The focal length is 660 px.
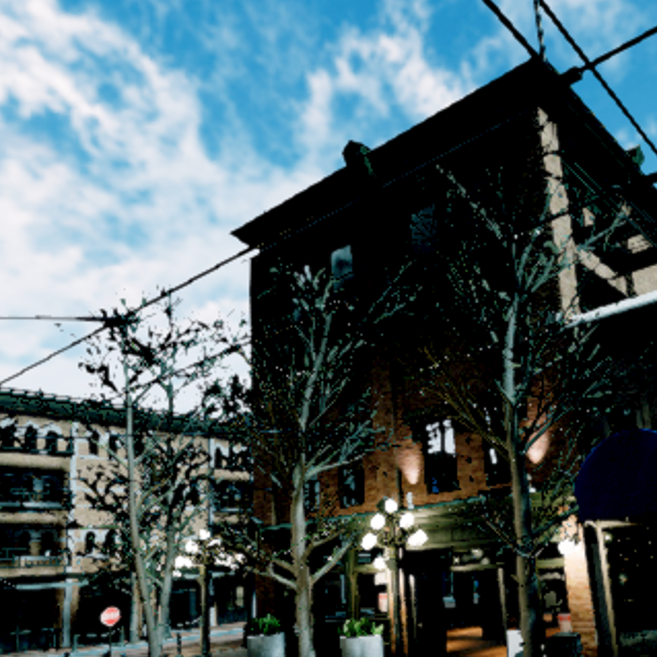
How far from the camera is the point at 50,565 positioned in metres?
31.2

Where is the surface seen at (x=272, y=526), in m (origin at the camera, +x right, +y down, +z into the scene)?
(-1.56, 6.04, 19.67)

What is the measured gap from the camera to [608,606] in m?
12.3

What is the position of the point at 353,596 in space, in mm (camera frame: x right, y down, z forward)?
(725, 7255, 17029)

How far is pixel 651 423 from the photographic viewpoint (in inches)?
495

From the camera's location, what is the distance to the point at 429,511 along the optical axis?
1562 centimetres

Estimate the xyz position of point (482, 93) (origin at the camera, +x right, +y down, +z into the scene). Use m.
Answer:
(4.02, -5.76, 17.06)

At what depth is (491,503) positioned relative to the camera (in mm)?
14421

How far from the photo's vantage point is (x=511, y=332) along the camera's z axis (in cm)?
1192

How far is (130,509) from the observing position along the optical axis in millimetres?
17953

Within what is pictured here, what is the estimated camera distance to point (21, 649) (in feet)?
101

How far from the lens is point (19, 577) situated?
3137 centimetres
